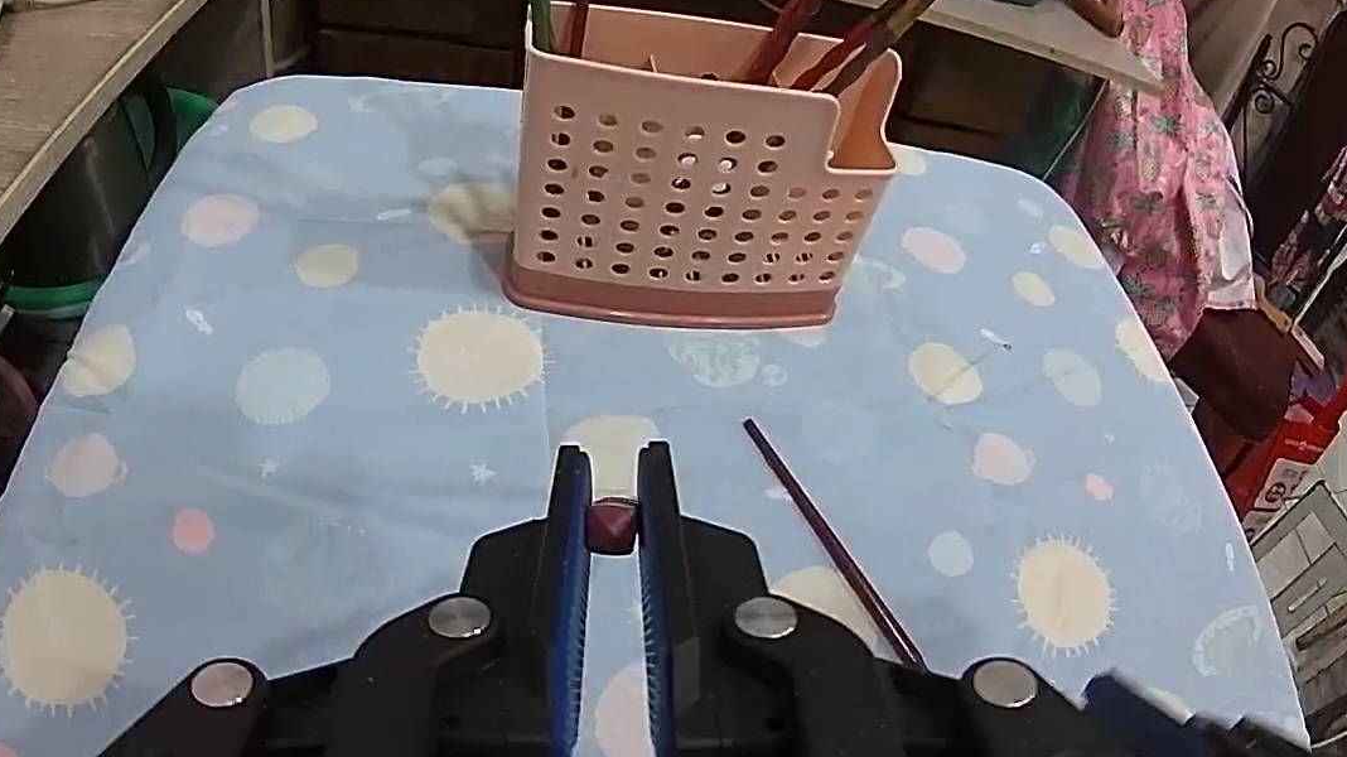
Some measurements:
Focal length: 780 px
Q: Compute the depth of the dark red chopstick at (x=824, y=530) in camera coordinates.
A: about 33 cm
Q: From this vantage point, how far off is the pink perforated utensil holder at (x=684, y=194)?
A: about 36 cm
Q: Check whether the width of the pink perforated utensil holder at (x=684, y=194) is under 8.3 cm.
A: no
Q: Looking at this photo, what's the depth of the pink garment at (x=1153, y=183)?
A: about 91 cm
